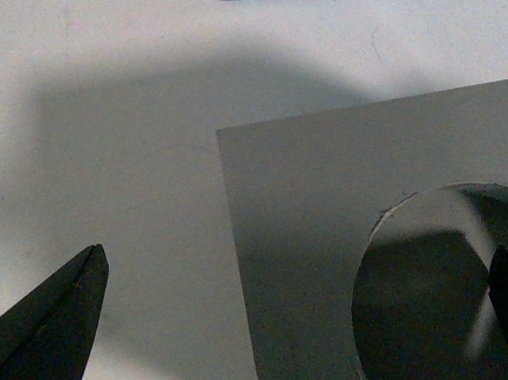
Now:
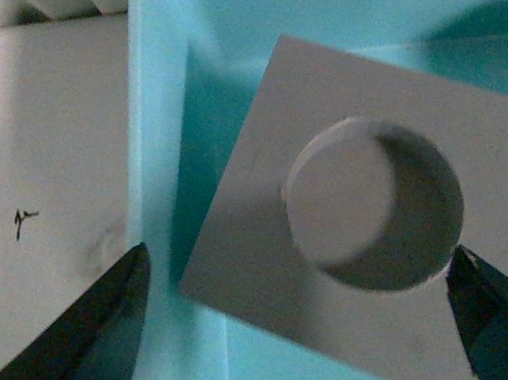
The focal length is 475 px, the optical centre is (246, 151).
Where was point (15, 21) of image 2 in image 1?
out of view
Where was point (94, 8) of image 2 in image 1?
out of view
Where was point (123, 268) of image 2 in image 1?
on the gripper
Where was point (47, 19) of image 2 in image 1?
out of view
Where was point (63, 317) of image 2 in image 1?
on the gripper
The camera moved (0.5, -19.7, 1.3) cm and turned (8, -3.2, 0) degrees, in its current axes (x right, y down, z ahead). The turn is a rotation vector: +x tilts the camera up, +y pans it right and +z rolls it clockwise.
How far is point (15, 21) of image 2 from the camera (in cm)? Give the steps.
Match in image 1: out of view, so can't triangulate
Depth by eye ~ 26.7 cm
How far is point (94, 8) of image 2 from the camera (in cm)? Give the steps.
Match in image 1: out of view, so can't triangulate
Depth by eye ~ 26.0 cm
